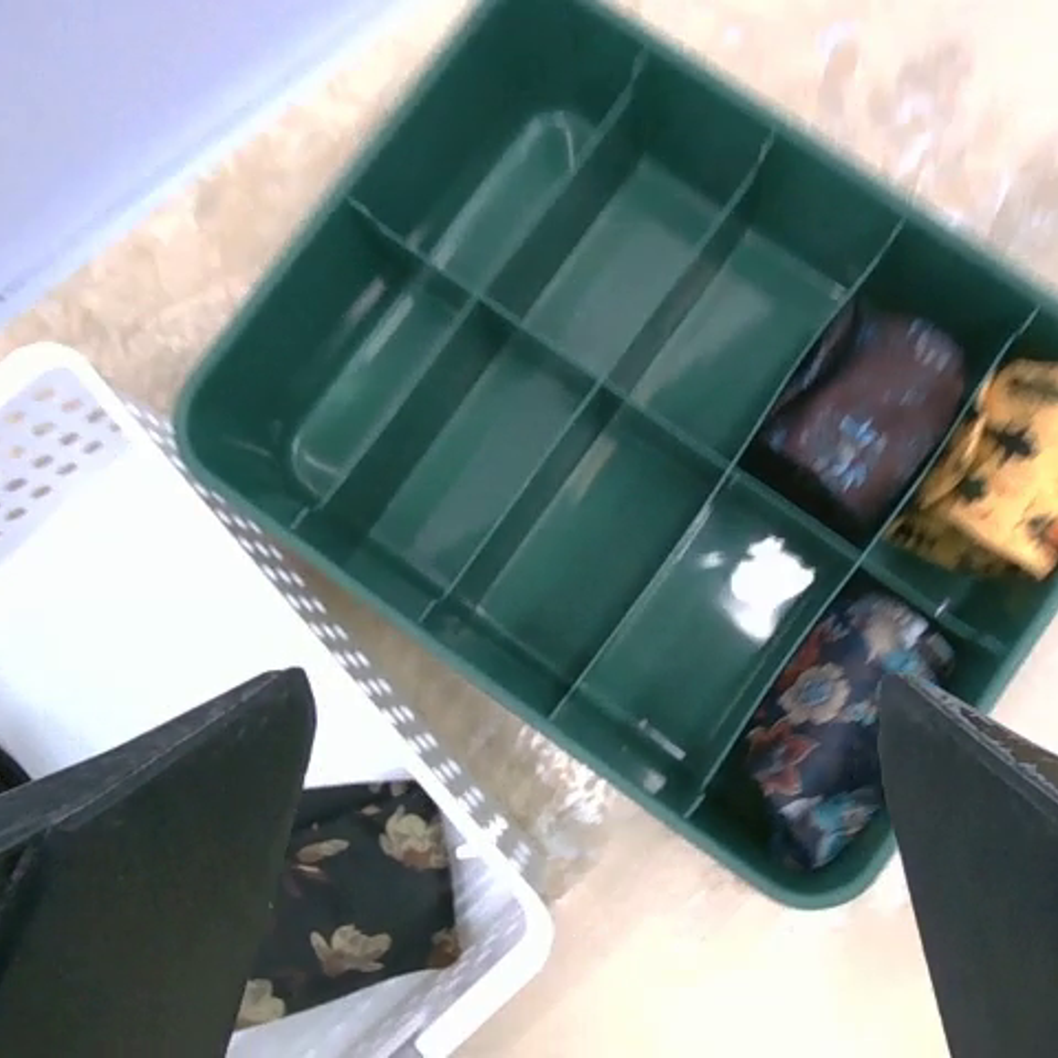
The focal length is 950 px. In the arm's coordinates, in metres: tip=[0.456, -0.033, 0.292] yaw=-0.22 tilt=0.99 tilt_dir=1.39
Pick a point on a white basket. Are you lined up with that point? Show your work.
White basket: at (91, 600)
Going straight down, the gripper lands at: (653, 680)
Error right in the picture: about -0.253 m
Error up in the picture: about 0.034 m
Picture right, in the arm's axes = (cos(yaw), sin(yaw)) = (cos(-0.22), sin(-0.22)) = (0.976, -0.218)
Picture up, in the arm's axes = (-sin(yaw), cos(yaw)) = (0.218, 0.976)
Move = error right * picture right + error up * picture up = -0.253 * (0.976, -0.218) + 0.034 * (0.218, 0.976) = (-0.240, 0.088) m
New position = tip + move = (0.456, -0.033) + (-0.240, 0.088) = (0.216, 0.055) m
Length of the move = sqrt((-0.240)^2 + 0.088^2) = 0.256 m
Lined up (within 0.02 m)? 0.256 >= 0.02, so no
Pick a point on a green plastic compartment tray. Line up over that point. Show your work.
Green plastic compartment tray: at (512, 347)
Going straight down, the gripper lands at: (653, 680)
Error right in the picture: about -0.064 m
Error up in the picture: about 0.148 m
Picture right, in the arm's axes = (cos(yaw), sin(yaw)) = (cos(-0.22), sin(-0.22)) = (0.976, -0.218)
Picture up, in the arm's axes = (-sin(yaw), cos(yaw)) = (0.218, 0.976)
Move = error right * picture right + error up * picture up = -0.064 * (0.976, -0.218) + 0.148 * (0.218, 0.976) = (-0.030, 0.158) m
New position = tip + move = (0.456, -0.033) + (-0.030, 0.158) = (0.426, 0.125) m
Length of the move = sqrt((-0.030)^2 + 0.158^2) = 0.161 m
Lined up to begin with (within 0.02 m)? 0.161 >= 0.02, so no
